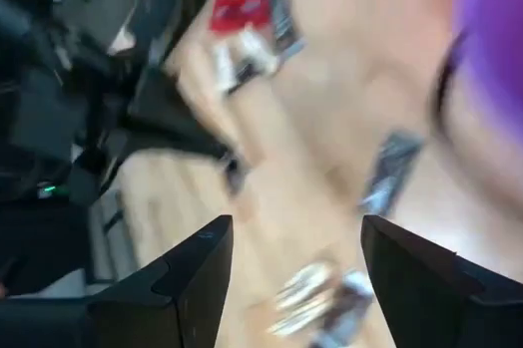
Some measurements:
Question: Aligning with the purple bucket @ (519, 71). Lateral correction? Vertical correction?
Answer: 15.7 centimeters right, then 4.7 centimeters up

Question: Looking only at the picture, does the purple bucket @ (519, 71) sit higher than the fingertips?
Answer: yes

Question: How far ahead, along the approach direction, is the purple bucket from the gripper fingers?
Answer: 13.6 centimeters

